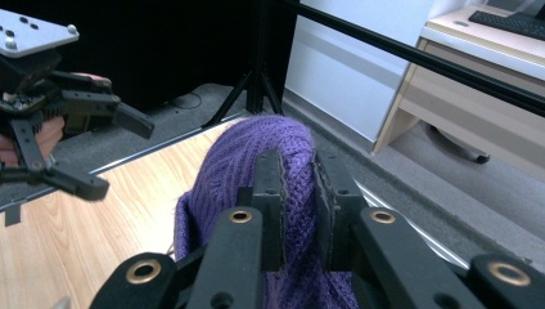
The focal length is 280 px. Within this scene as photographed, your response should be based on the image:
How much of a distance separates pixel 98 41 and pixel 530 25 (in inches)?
75.81

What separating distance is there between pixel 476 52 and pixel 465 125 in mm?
319

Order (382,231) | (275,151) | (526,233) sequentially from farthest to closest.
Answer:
(526,233) → (275,151) → (382,231)

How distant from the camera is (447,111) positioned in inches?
49.14

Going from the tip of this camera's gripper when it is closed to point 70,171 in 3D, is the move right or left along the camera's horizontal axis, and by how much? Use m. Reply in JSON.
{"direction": "left", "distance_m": 0.158}

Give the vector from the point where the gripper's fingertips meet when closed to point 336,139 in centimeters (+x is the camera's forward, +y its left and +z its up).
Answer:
(156.3, -37.5, 9.4)

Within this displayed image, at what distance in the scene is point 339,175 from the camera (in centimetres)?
8.8

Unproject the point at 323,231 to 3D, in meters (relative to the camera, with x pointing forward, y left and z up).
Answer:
(0.084, -0.015, -0.023)

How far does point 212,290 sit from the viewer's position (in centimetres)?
4.9

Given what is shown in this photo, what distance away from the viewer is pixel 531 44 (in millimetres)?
1042

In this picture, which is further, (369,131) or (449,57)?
(369,131)

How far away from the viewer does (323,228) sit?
0.084 meters

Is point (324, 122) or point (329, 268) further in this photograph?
point (324, 122)

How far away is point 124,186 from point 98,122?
325mm

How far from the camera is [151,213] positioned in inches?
20.37

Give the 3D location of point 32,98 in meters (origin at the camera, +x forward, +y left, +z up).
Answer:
(0.222, 0.192, 0.045)

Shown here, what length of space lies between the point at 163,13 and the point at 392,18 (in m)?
1.114

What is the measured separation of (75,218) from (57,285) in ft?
0.393

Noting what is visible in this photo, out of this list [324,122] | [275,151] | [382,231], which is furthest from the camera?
[324,122]

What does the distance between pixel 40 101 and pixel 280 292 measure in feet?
0.819

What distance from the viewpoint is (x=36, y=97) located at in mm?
225

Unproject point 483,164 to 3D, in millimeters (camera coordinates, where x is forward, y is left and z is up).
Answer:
(1617, -1236, -58)

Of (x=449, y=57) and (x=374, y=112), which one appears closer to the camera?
(x=449, y=57)

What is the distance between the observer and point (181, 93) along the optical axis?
179.5cm

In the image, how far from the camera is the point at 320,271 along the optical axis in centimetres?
9.0

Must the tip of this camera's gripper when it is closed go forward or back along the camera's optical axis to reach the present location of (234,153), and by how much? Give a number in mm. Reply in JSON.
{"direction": "forward", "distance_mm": 36}

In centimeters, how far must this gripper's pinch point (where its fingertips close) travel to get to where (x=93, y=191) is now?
17.3
